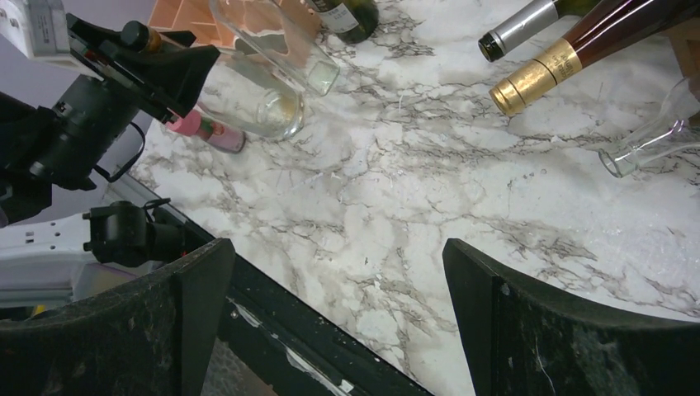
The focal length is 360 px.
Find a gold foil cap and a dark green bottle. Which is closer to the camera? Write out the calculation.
Gold foil cap: pixel (521, 88), depth ≈ 27.5 cm
Dark green bottle: pixel (341, 21), depth ≈ 47.9 cm
Compare the depths: 27.5 < 47.9
Closer: gold foil cap
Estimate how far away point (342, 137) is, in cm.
51.4
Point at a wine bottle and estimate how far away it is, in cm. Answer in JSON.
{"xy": [623, 21], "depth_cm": 24.6}
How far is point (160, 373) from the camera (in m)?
0.09
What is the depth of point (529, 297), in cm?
8.4
